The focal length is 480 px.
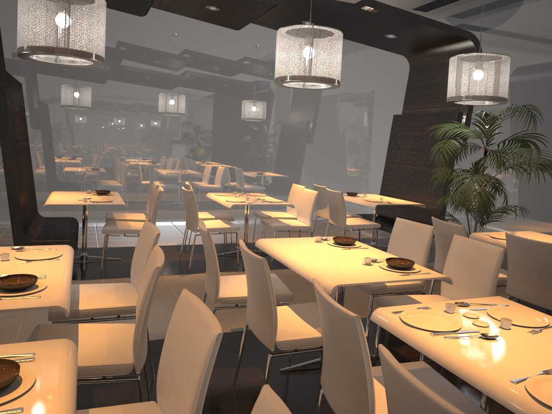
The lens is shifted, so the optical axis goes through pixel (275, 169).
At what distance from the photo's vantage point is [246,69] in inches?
324

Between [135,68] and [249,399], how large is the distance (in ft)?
19.9

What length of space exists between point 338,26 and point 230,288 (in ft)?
13.4

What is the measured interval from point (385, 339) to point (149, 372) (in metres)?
1.73

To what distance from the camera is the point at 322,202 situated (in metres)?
6.71

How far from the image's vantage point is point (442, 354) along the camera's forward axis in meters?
1.68

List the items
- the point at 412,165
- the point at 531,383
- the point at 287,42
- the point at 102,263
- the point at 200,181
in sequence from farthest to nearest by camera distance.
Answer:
the point at 200,181 → the point at 412,165 → the point at 102,263 → the point at 287,42 → the point at 531,383

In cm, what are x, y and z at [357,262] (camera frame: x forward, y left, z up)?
(290, -50, -57)

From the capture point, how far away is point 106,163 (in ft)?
24.5

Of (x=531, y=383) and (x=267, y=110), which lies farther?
(x=267, y=110)

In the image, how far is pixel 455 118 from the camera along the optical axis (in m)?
6.25

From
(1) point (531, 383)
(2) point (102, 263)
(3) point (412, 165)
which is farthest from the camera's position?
(3) point (412, 165)

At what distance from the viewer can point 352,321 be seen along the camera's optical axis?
1.59 meters

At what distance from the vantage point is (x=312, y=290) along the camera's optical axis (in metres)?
4.70

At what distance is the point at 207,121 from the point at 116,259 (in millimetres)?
3241

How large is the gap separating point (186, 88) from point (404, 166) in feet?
12.2

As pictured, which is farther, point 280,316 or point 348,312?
point 280,316

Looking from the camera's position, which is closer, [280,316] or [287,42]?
[280,316]

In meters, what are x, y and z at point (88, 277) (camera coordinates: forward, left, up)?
(4.73, 1.86, -1.08)

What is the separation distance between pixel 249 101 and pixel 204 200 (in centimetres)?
188

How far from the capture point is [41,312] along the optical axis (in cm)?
376

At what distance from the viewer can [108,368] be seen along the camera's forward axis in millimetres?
2005

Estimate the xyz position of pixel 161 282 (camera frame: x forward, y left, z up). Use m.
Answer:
(4.72, 1.13, -1.12)
